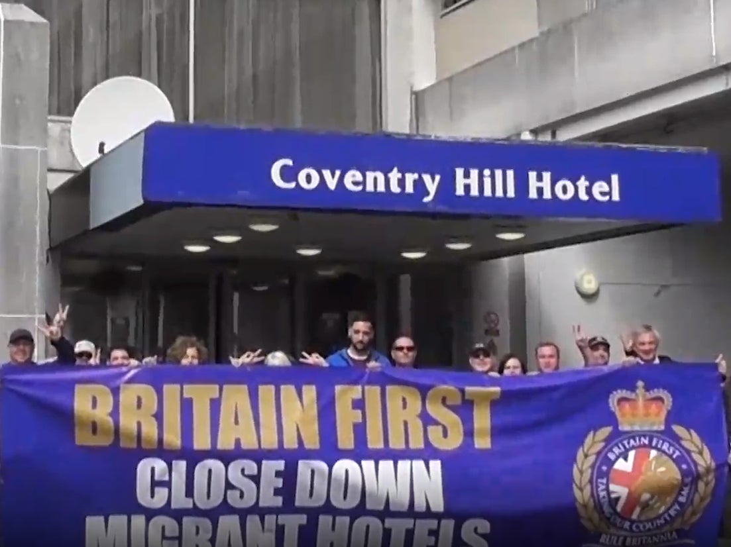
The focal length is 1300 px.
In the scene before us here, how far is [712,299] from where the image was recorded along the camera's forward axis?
15.4 metres

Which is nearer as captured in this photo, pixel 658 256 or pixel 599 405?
pixel 599 405

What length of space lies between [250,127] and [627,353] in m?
3.22

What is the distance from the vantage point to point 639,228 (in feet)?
37.5

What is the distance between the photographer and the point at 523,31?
581 inches

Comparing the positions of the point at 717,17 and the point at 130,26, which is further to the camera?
the point at 130,26

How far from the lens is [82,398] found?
7.83m

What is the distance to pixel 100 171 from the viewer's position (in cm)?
1052

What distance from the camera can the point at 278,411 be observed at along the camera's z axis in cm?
806

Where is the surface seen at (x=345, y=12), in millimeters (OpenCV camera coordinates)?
(-248, -3261, 16203)

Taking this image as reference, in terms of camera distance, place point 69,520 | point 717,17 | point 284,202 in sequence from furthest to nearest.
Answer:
point 717,17
point 284,202
point 69,520

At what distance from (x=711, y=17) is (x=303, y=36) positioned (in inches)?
231

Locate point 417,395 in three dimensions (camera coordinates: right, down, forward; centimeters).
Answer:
(33, 77, 827)

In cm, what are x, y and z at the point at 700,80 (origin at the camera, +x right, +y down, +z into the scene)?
(304, -175, 1180)

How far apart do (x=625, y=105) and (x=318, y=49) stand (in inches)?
181

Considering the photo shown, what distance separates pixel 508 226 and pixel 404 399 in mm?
3624

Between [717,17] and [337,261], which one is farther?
[337,261]

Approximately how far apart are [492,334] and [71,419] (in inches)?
296

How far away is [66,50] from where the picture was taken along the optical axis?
14656 mm

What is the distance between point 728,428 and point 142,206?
4459 mm

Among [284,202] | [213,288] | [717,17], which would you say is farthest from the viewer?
[213,288]

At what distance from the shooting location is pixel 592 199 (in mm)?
10328

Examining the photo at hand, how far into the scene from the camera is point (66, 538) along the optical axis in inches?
299
